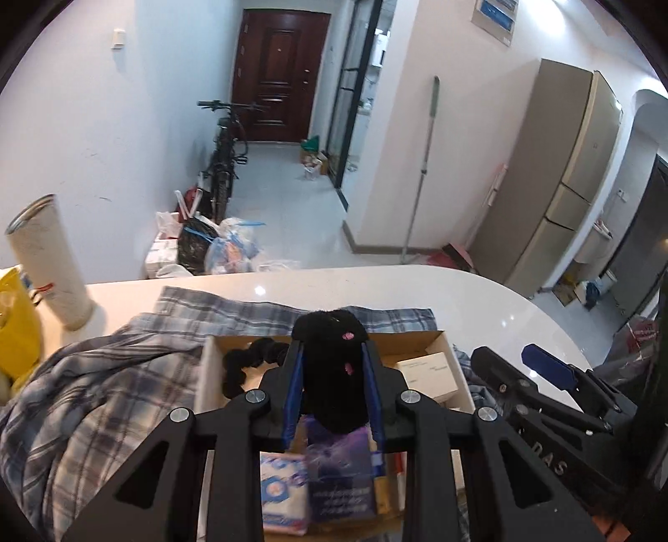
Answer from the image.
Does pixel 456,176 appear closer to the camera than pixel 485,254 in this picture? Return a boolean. True
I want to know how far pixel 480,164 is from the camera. 1.30 m.
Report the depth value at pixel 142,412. 0.17 m.
